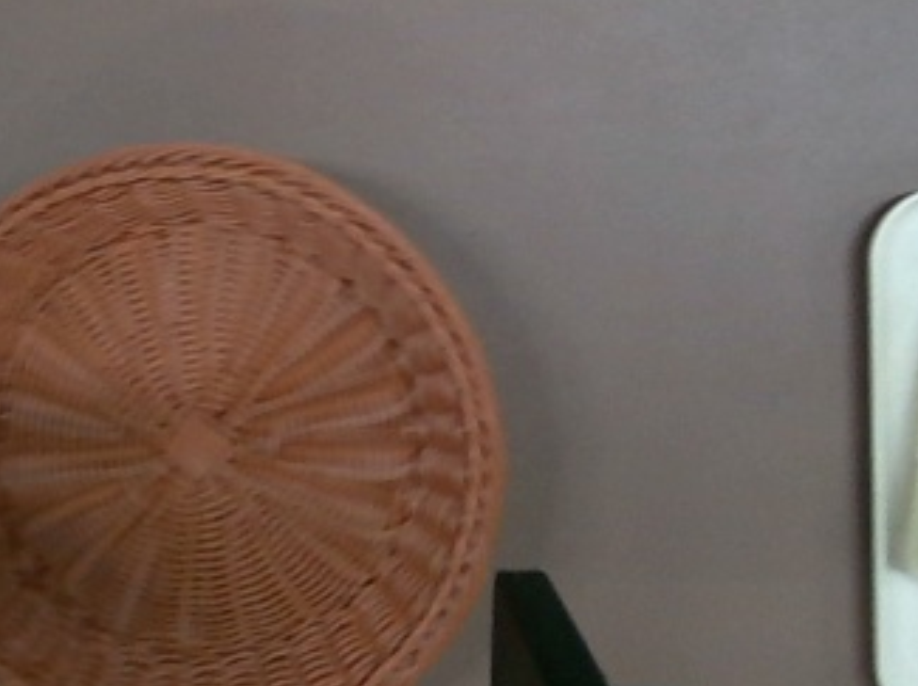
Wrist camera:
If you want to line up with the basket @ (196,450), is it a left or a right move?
Left.
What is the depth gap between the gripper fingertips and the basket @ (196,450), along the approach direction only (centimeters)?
36.9 cm.
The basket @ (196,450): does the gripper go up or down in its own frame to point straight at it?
Down.
